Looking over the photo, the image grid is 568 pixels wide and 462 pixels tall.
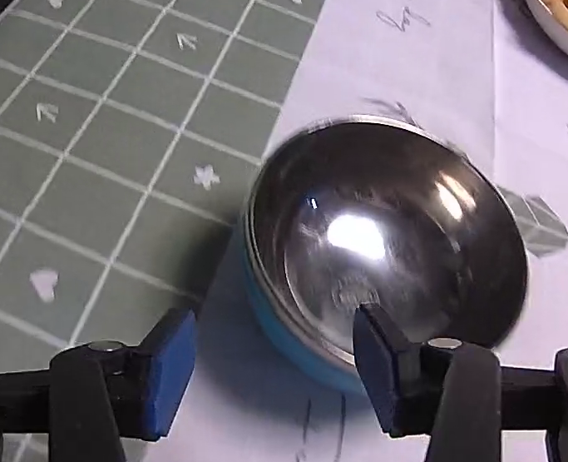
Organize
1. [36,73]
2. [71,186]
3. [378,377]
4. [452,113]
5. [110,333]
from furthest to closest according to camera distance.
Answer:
[452,113] > [36,73] > [71,186] > [110,333] > [378,377]

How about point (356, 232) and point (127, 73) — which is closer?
point (356, 232)

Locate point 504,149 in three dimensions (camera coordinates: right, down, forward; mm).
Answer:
(156, -56, 417)

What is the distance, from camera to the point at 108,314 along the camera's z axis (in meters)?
0.282

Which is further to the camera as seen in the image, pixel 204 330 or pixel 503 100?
pixel 503 100

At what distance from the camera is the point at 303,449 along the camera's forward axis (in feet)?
0.892

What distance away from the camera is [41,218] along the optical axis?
298 millimetres

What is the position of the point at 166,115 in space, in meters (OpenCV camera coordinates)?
(-0.069, -0.067, 0.356)

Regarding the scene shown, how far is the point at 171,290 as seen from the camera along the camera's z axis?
29.8 centimetres

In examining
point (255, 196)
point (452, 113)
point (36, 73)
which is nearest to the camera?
point (255, 196)

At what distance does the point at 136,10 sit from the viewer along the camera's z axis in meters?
0.399

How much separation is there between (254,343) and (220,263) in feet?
0.149

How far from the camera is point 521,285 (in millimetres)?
261

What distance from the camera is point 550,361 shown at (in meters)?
0.329

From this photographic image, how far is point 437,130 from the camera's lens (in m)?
0.408

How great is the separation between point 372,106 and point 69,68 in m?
0.199

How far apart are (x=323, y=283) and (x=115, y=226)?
4.36 inches

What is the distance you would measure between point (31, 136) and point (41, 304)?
0.103 metres

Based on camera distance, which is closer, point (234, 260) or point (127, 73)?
point (234, 260)

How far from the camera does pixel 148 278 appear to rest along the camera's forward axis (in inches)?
11.74

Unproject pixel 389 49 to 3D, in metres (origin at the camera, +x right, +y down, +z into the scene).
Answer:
(0.079, -0.134, 0.445)

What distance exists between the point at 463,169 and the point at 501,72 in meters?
0.217

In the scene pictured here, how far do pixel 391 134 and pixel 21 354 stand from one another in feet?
0.665
